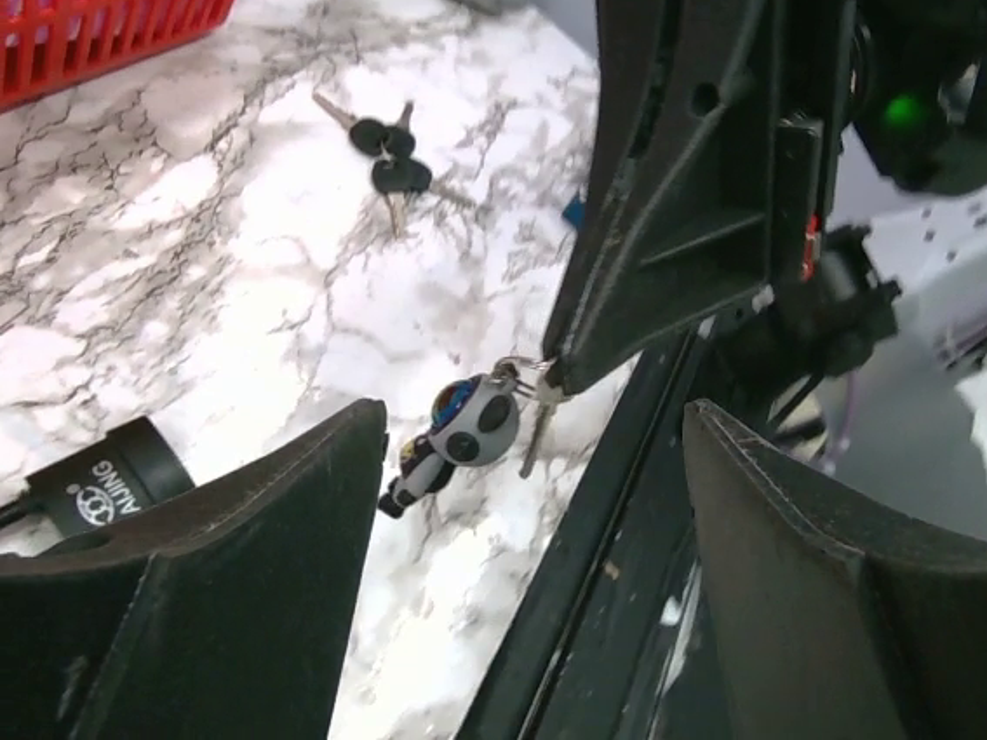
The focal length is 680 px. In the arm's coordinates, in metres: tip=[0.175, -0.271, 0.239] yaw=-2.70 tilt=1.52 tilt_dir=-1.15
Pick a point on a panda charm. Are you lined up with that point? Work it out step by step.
Panda charm: at (474, 417)
Where the gripper would land, going straight down: (299, 630)
Error right in the image ≈ 0.001 m
Error up in the image ≈ 0.018 m
Image right, in the arm's axes = (cos(yaw), sin(yaw)) = (cos(-2.70), sin(-2.70)) = (-0.904, -0.427)
Image up, in the arm's axes = (-sin(yaw), cos(yaw)) = (0.427, -0.904)
Move = error right · image right + error up · image up = 0.001 · (-0.904, -0.427) + 0.018 · (0.427, -0.904) = (0.007, -0.017) m
New position = tip + move = (0.175, -0.271) + (0.007, -0.017) = (0.182, -0.288) m
Length of the move = √(0.007² + (-0.017)²) = 0.018 m
Lined up (within 0.02 m)? 0.018 < 0.02, so yes
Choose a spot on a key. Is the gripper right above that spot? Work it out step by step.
Key: at (366, 131)
Where the gripper would land, going straight down: (299, 630)
Error right in the image ≈ -0.031 m (measured parallel to the ground, though from here the point appears right of the landing spot)
Error up in the image ≈ 0.319 m
Image right, in the arm's axes = (cos(yaw), sin(yaw)) = (cos(-2.70), sin(-2.70)) = (-0.904, -0.427)
Image up, in the arm's axes = (-sin(yaw), cos(yaw)) = (0.427, -0.904)
Move = error right · image right + error up · image up = -0.031 · (-0.904, -0.427) + 0.319 · (0.427, -0.904) = (0.164, -0.275) m
New position = tip + move = (0.175, -0.271) + (0.164, -0.275) = (0.339, -0.546) m
Length of the move = √(0.164² + (-0.275)²) = 0.320 m
Lined up (within 0.02 m)? 0.320 ≥ 0.02, so no
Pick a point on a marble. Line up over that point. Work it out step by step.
Marble: at (206, 279)
Where the gripper would land, going straight down: (299, 630)
Error right in the image ≈ -0.088 m
Error up in the image ≈ 0.167 m
Image right, in the arm's axes = (cos(yaw), sin(yaw)) = (cos(-2.70), sin(-2.70)) = (-0.904, -0.427)
Image up, in the arm's axes = (-sin(yaw), cos(yaw)) = (0.427, -0.904)
Move = error right · image right + error up · image up = -0.088 · (-0.904, -0.427) + 0.167 · (0.427, -0.904) = (0.151, -0.113) m
New position = tip + move = (0.175, -0.271) + (0.151, -0.113) = (0.326, -0.384) m
Length of the move = √(0.151² + (-0.113)²) = 0.189 m
Lined up before moving (within 0.02 m)? 0.189 ≥ 0.02, so no
